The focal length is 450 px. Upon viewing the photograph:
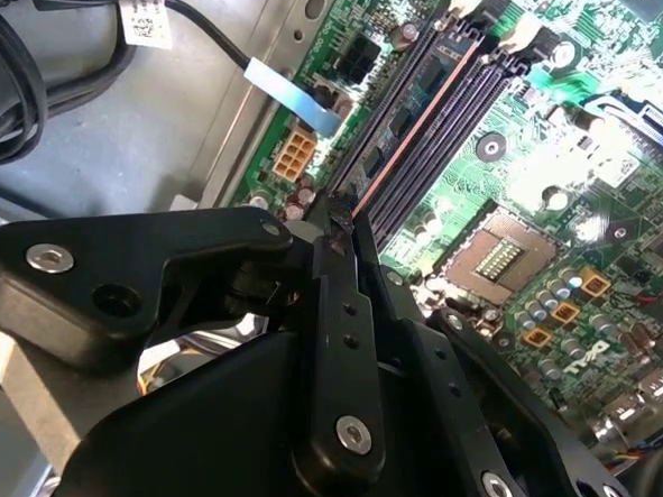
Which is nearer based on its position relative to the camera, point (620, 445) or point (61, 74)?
point (61, 74)

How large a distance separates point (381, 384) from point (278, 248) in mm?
40

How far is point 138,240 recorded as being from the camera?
0.275 ft

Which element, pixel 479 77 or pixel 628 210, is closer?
pixel 479 77

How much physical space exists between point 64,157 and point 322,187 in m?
0.12

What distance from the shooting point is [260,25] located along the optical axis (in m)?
0.17

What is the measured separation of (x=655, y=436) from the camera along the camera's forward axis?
0.22 metres

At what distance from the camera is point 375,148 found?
0.17 metres

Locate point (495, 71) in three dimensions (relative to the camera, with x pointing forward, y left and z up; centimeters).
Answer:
(15.7, -5.8, 6.3)

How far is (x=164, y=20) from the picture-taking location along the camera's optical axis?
5.25 inches

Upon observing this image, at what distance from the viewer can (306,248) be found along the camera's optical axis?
12.5 cm

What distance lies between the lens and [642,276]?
199mm

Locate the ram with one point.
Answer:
(396, 140)

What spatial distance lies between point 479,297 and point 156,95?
0.17 metres

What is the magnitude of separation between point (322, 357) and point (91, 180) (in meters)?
0.17

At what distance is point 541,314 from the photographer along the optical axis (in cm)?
21.0

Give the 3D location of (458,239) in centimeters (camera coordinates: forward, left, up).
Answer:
(19.9, -5.6, 0.4)

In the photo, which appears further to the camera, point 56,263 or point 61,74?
point 61,74
